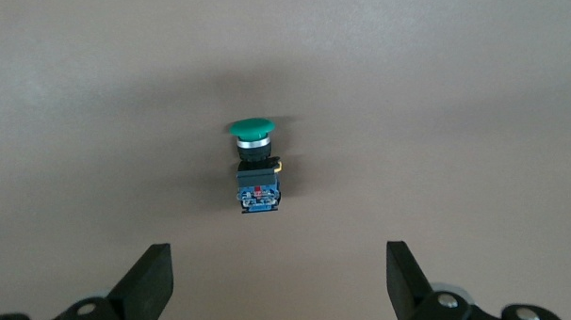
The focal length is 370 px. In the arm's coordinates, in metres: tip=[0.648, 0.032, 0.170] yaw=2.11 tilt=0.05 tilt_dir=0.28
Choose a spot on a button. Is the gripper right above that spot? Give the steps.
Button: pixel (254, 166)
Going straight down, the gripper lands at: (292, 149)
Offset right in the picture ≈ -0.032 m
Offset up in the picture ≈ -0.009 m
Picture right, in the arm's axes = (cos(yaw), sin(yaw)) = (cos(2.11), sin(2.11)) = (-0.513, 0.858)
Picture up, in the arm's axes = (-sin(yaw), cos(yaw)) = (-0.858, -0.513)
Move = offset right × picture right + offset up × picture up = -0.032 × (-0.513, 0.858) + (-0.009) × (-0.858, -0.513) = (0.024, -0.023) m
Goal = tip + move = (0.648, 0.032) + (0.024, -0.023) = (0.672, 0.009) m
Length of the move = √(0.024² + (-0.023)²) = 0.033 m
Lined up (within 0.02 m)? 0.033 ≥ 0.02, so no
